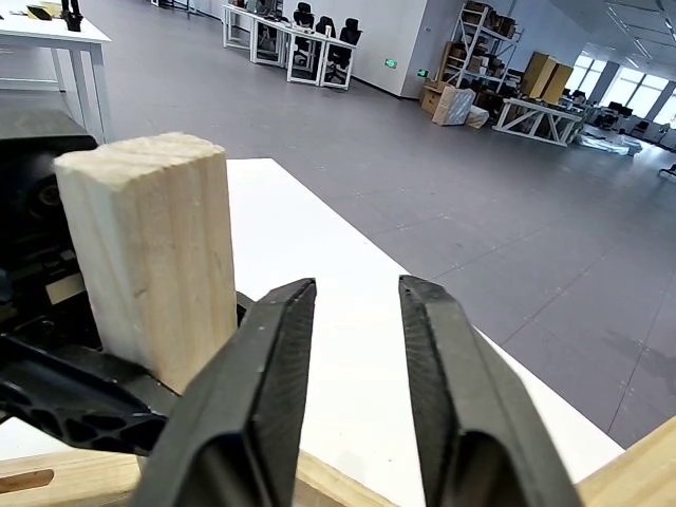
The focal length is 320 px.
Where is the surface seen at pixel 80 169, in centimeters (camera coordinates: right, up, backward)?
(-5.8, 2.1, -6.8)

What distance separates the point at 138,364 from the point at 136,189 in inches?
2.04

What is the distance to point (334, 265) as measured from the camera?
0.480 metres

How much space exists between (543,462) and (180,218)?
0.306 ft

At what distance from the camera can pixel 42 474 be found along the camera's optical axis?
20.2cm

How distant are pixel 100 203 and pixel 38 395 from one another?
0.194 ft

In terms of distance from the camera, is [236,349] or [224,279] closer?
[236,349]

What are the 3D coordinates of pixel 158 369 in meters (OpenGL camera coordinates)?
(-0.056, -0.030, -0.094)

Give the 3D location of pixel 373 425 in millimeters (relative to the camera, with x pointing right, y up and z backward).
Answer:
(21, -147, -301)

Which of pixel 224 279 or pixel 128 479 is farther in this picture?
pixel 128 479

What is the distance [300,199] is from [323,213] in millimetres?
62

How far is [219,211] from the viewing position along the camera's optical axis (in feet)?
0.322

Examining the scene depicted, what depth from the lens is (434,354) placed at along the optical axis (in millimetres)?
64

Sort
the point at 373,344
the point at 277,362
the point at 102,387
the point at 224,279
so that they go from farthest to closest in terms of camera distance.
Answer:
the point at 373,344 → the point at 224,279 → the point at 102,387 → the point at 277,362

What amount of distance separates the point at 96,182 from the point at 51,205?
0.052 metres

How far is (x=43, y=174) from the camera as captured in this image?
9.6cm

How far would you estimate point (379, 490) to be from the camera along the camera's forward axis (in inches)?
10.17

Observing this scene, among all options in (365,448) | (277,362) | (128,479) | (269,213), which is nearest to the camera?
(277,362)

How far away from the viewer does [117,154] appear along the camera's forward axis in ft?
0.254

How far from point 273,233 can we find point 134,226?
443mm

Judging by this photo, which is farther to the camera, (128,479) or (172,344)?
(128,479)

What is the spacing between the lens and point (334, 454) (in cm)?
27.3

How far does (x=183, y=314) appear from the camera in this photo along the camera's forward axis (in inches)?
3.82
